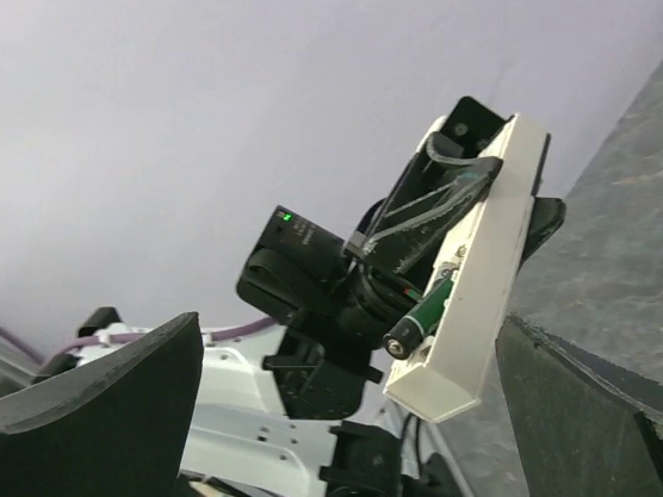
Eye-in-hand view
Euclidean distance the surface at x=531, y=415 to the surface at x=149, y=354: 87 millimetres
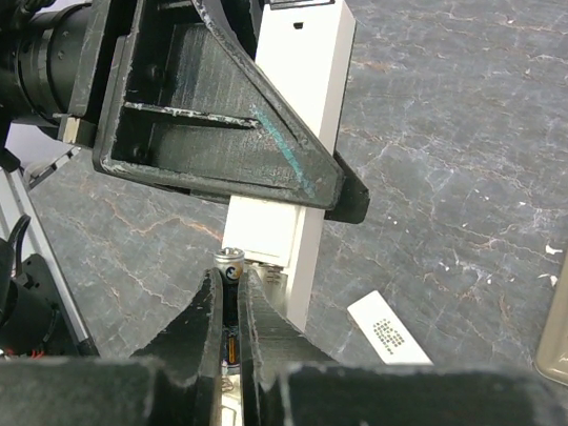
Euclidean distance the surface at x=380, y=213 to the surface at x=306, y=355: 354 millimetres
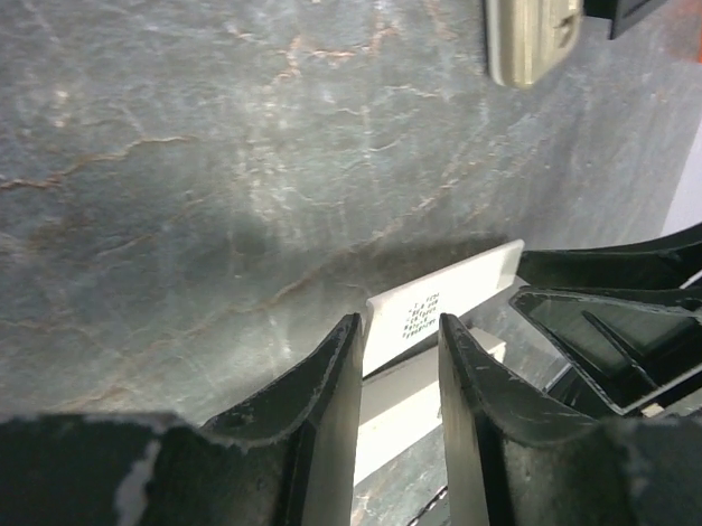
Euclidean distance the surface at x=454, y=170 to the surface at x=254, y=357: 109 millimetres
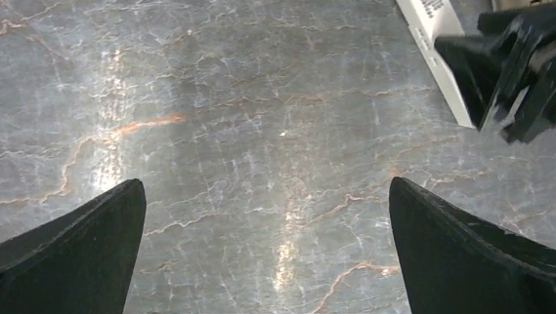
Euclidean distance the surface at x=275, y=93 to the surface at x=363, y=86: 74 millimetres
